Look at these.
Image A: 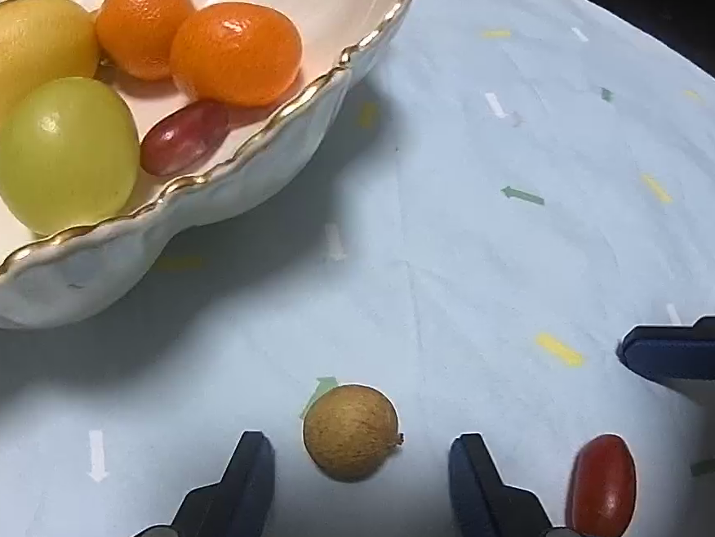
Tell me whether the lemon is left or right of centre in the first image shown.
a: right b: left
b
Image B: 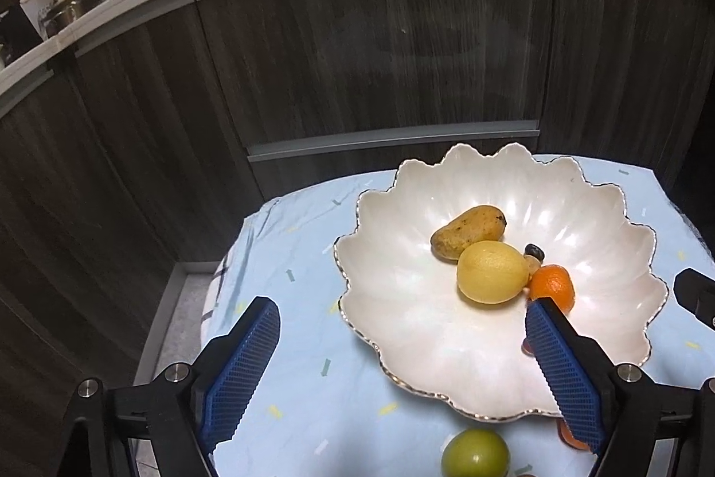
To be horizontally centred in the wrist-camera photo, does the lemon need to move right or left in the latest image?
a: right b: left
b
